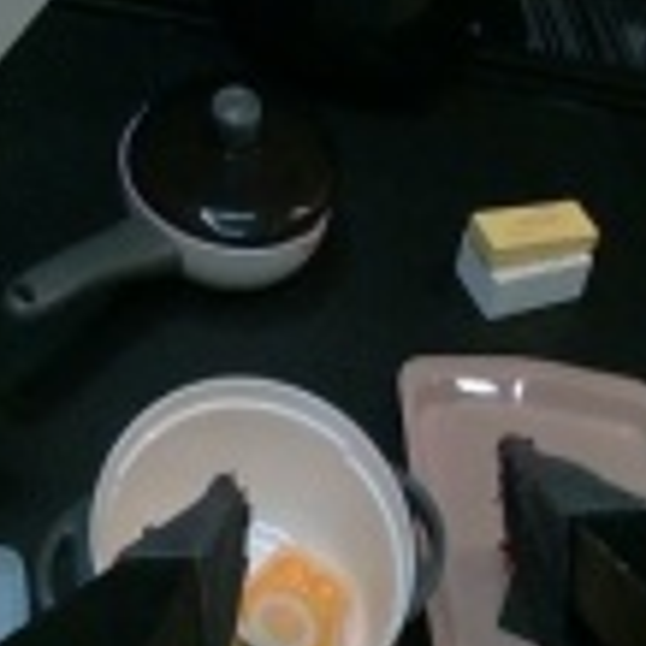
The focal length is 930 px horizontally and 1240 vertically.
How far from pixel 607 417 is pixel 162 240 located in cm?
24.7

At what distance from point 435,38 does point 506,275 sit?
0.211 m

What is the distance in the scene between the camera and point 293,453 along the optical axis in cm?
38.5

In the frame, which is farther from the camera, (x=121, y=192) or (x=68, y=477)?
(x=121, y=192)

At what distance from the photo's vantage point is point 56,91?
1.974 feet

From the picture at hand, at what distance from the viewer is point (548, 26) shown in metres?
0.821

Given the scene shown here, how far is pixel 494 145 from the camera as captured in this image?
2.156ft

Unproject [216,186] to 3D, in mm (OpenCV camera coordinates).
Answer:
(-56, -54, 494)

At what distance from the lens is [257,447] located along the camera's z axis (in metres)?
0.386

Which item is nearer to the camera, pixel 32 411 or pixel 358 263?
pixel 32 411

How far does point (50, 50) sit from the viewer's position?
629mm

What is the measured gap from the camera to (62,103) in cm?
59.3

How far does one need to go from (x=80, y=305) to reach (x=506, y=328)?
238 mm

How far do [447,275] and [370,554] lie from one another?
21.2 cm

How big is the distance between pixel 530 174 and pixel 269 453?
327mm

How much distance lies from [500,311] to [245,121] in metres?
0.168

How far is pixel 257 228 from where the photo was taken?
19.30 inches

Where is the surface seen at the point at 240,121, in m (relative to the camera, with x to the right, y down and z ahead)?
(-0.044, -0.080, 0.499)

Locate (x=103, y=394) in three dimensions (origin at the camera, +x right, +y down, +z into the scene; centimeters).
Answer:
(-10.5, 2.6, 45.1)

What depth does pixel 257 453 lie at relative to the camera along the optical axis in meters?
0.387

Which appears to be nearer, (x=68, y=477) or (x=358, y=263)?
(x=68, y=477)
